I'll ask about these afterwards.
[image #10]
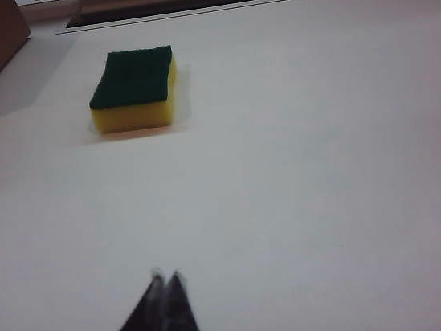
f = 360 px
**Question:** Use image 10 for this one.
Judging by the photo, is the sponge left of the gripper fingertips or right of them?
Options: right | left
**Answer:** left

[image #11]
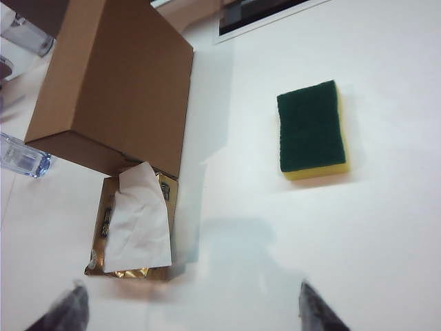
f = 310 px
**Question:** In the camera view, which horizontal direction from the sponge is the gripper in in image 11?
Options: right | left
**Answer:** left

